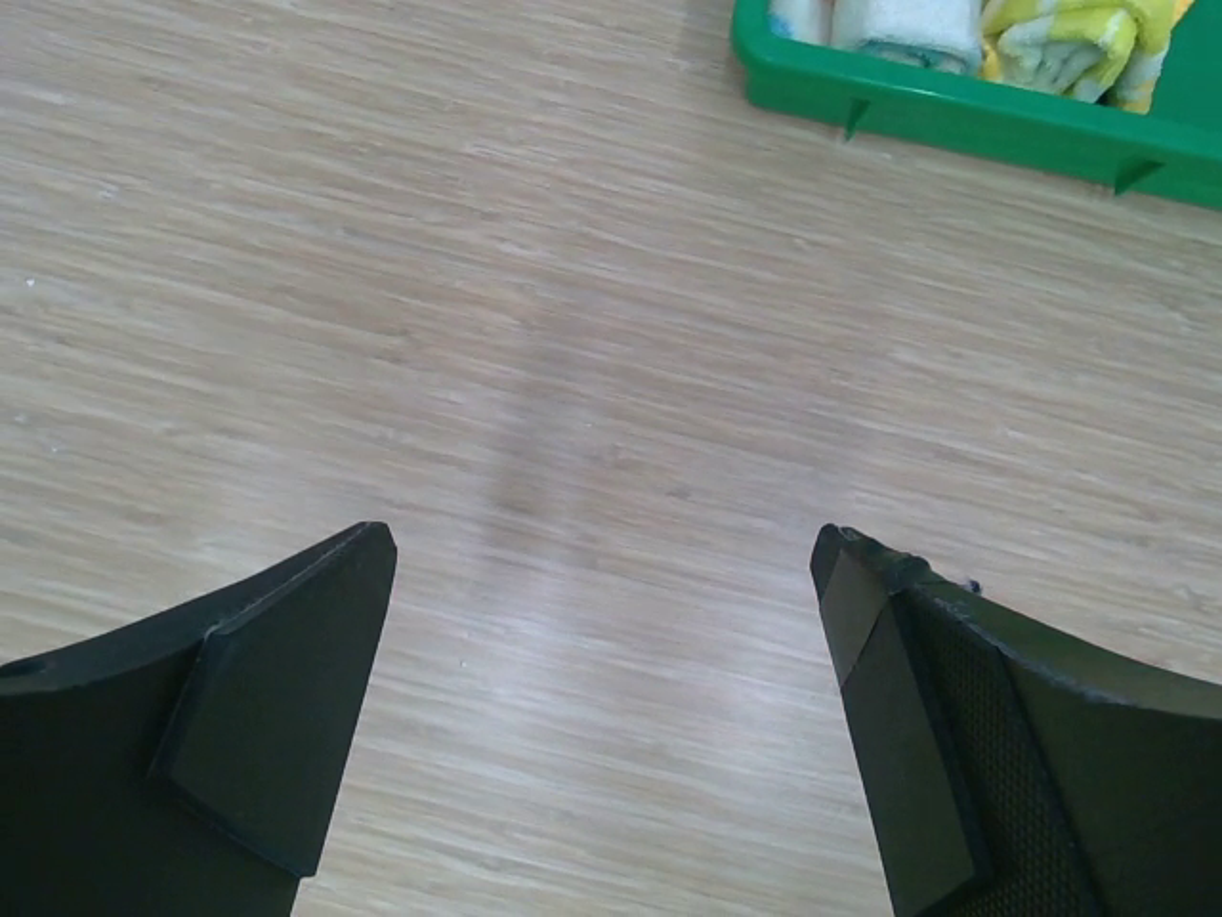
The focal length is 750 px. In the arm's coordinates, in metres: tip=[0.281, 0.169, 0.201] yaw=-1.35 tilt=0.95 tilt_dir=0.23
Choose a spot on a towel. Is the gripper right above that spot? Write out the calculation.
Towel: pixel (927, 33)
Going straight down, the gripper lands at: (610, 528)
Error right in the picture ≈ 0.124 m
Error up in the picture ≈ 0.196 m
Picture right, in the arm's axes = (cos(yaw), sin(yaw)) = (cos(-1.35), sin(-1.35)) = (0.219, -0.976)
Picture up, in the arm's axes = (-sin(yaw), cos(yaw)) = (0.976, 0.219)
Move = error right · picture right + error up · picture up = 0.124 · (0.219, -0.976) + 0.196 · (0.976, 0.219) = (0.218, -0.078) m
Goal = tip + move = (0.281, 0.169) + (0.218, -0.078) = (0.499, 0.091) m
Length of the move = √(0.218² + (-0.078)²) = 0.232 m
Lined up (within 0.02 m)? 0.232 ≥ 0.02, so no
